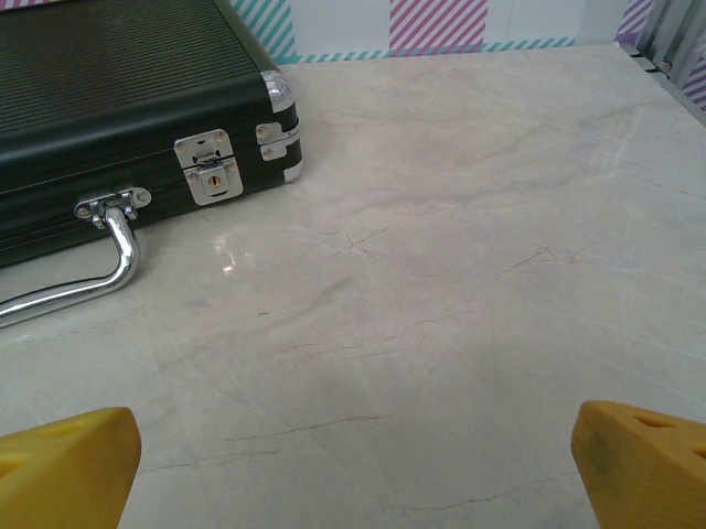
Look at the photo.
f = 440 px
Q1. Does hugging the left side of the frame give more or less clearance from the curved silver handle at pixel [79, 292] than hugging the right side?
Options: more | less
A1. less

Q2. Sweeping sideways from the photo's centre, which direction gets you to the edge without ever passing the silver latch at pixel [210, 177], left or right?
Options: left | right
A2. right

Q3. If the camera were rotated 180 degrees about its viewing axis, would the silver latch at pixel [210, 177] appear to the left of the gripper?
Options: no | yes
A3. no

